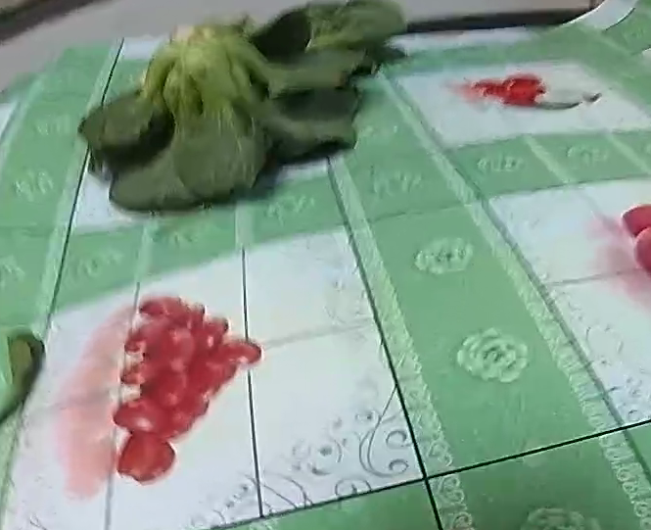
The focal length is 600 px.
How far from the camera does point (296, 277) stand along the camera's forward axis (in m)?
0.234

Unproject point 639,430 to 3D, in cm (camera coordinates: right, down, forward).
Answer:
(8.9, 4.3, 14.9)

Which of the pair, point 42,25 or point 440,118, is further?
point 42,25

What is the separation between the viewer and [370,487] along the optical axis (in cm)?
15.1

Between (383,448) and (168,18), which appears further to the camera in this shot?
(168,18)

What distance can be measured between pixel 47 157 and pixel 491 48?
33.1 centimetres

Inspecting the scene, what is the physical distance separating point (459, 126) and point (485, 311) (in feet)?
0.525

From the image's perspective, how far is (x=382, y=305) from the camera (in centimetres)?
21.1

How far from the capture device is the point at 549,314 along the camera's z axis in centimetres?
19.3

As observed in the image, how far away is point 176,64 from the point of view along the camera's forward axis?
29.9 centimetres

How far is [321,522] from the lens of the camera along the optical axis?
0.145 metres

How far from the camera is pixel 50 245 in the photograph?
11.37 inches

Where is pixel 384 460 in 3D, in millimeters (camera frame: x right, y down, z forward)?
(16, 53, 157)

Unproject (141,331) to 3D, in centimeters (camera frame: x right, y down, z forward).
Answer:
(-7.1, 2.3, 22.7)

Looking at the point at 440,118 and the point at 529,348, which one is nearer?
the point at 529,348

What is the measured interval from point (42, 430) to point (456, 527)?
0.486ft

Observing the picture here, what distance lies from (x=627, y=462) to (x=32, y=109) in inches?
15.26

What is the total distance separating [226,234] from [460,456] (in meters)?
0.158

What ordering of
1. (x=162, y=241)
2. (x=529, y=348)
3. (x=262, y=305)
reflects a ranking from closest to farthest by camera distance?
(x=529, y=348) < (x=262, y=305) < (x=162, y=241)

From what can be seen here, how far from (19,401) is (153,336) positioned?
6.0 cm

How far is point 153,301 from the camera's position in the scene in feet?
0.794

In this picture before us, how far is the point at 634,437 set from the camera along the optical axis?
0.148 meters

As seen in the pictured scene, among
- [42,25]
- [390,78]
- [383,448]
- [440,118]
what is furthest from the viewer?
[42,25]
